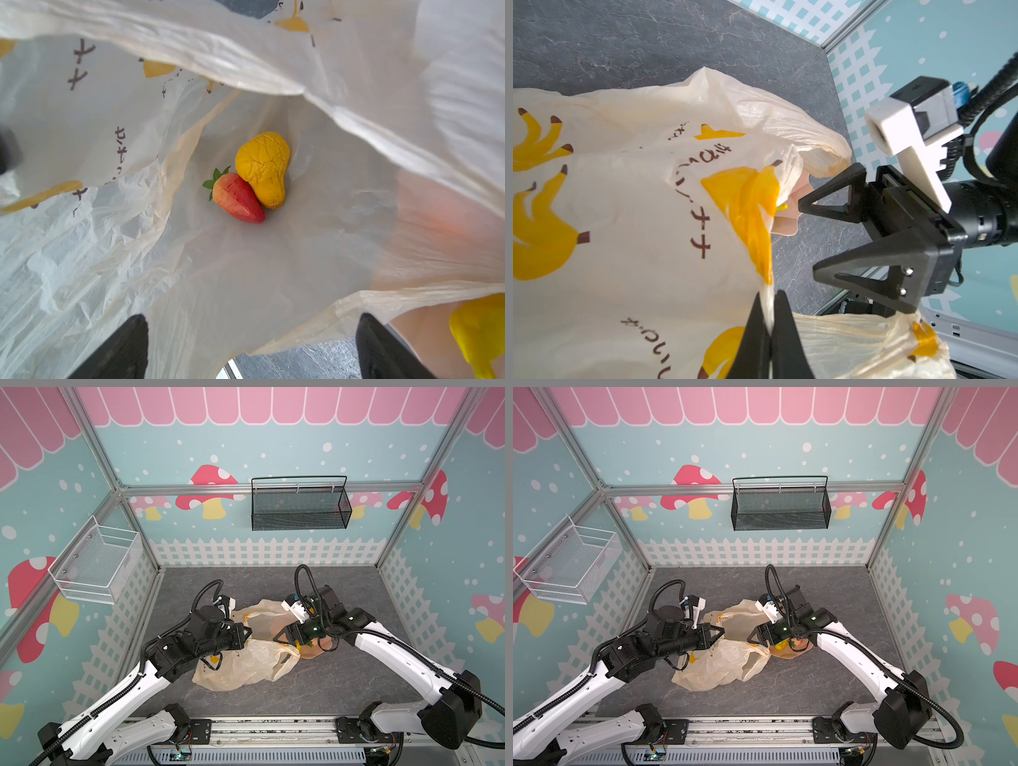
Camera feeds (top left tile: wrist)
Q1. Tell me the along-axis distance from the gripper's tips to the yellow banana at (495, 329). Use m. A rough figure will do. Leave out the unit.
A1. 0.05

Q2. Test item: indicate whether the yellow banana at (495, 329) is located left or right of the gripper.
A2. right

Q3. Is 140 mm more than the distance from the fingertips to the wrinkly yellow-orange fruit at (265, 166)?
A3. no

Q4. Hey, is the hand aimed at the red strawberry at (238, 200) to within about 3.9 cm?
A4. no

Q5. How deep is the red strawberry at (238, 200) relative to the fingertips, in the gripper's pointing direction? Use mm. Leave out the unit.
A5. 206

